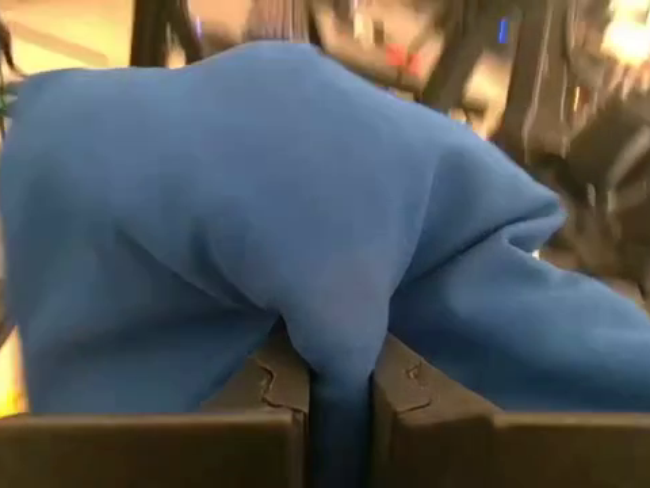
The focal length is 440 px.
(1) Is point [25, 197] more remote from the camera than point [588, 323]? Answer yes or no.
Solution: no
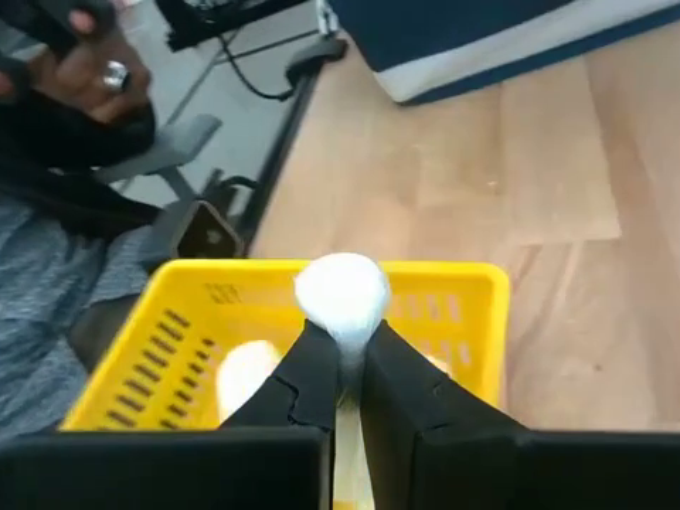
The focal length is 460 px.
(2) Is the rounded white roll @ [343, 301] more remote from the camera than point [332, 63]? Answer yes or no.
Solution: no
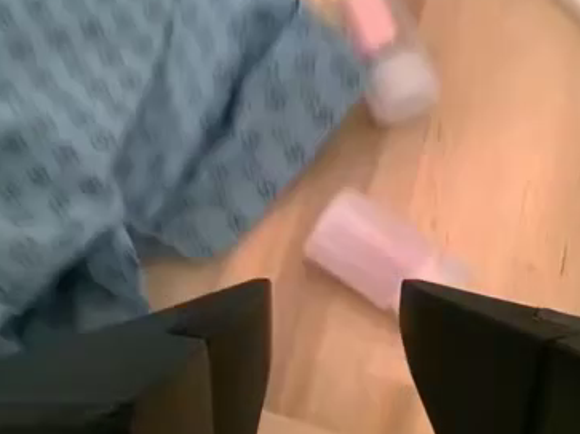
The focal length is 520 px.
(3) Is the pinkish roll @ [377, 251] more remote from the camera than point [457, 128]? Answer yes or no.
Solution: no
